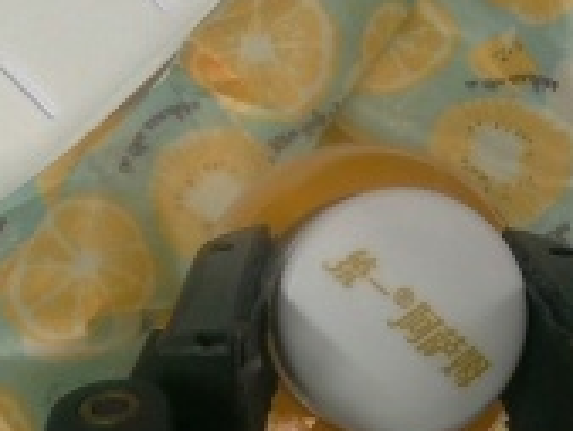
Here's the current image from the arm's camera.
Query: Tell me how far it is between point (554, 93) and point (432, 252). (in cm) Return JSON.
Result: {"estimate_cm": 16.2}
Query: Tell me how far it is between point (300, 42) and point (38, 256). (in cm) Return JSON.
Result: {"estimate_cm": 10.5}
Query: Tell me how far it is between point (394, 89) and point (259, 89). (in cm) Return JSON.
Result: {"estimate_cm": 4.8}
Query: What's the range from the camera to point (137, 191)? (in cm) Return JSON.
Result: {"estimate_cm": 23.2}
